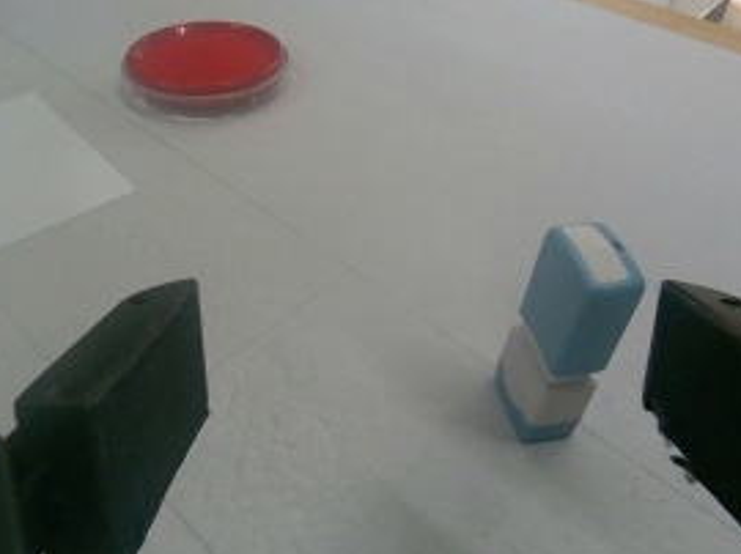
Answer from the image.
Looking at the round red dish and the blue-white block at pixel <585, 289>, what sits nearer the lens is the blue-white block.
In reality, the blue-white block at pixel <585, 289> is 2.5 centimeters wide.
